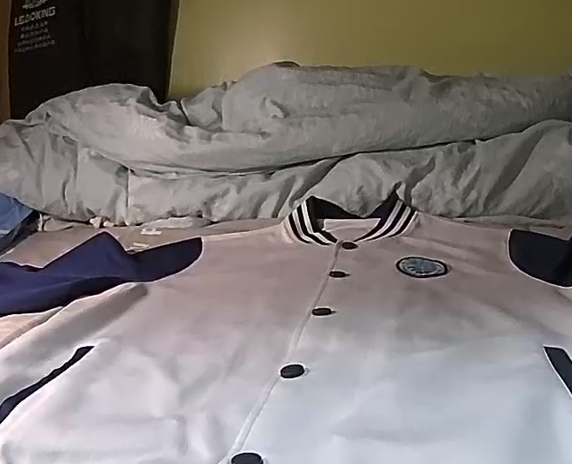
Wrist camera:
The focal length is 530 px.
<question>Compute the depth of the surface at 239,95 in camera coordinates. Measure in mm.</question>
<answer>Approx. 948 mm.</answer>
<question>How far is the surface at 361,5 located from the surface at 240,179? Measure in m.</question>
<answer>Approx. 0.569 m.</answer>
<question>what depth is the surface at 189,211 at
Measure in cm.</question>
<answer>Approx. 89.3 cm.</answer>
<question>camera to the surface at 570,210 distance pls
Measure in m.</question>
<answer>Approx. 0.730 m.</answer>
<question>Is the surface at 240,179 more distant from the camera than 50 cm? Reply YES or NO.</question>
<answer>YES.</answer>
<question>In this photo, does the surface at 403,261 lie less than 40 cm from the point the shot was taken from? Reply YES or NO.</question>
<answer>NO.</answer>
